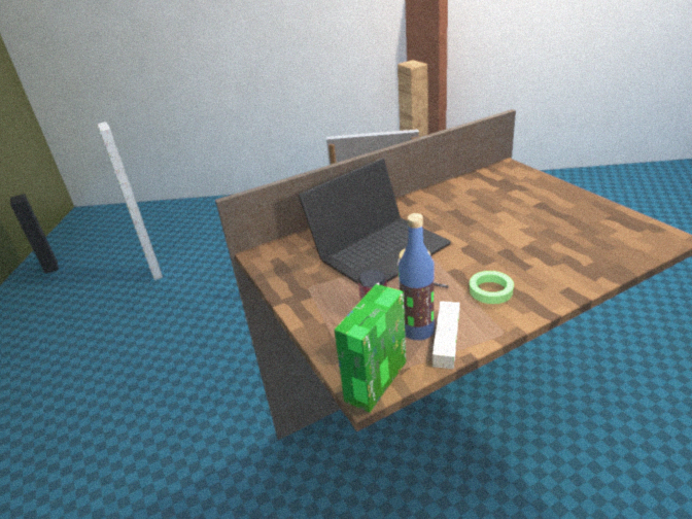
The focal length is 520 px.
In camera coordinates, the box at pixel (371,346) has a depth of 3.2 feet.
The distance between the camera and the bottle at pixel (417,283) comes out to 3.6 feet.
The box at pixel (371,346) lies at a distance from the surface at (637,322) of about 6.4 feet.
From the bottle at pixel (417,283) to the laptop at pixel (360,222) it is 1.6 feet.
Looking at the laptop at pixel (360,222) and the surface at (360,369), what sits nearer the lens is the surface at (360,369).
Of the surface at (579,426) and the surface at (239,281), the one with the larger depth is the surface at (579,426).
